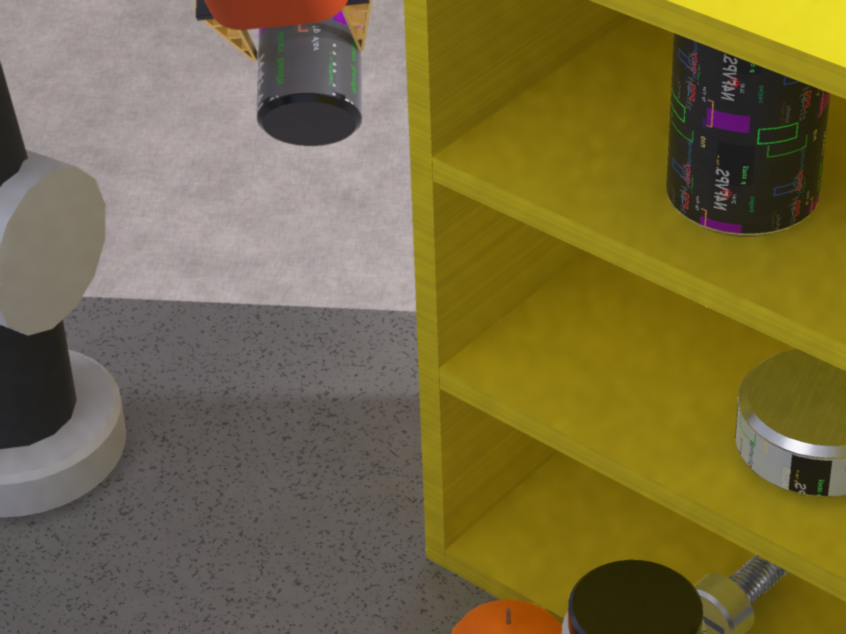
The distance between the lens and the can at 309,82 is 1.5 m.
Of the bolt at 736,595 and the point at 122,289, the camera is closer to the bolt at 736,595.
Looking through the camera, the point at 253,70 is about 2.9 m away.
The point at 739,492 is at a depth of 1.1 m.
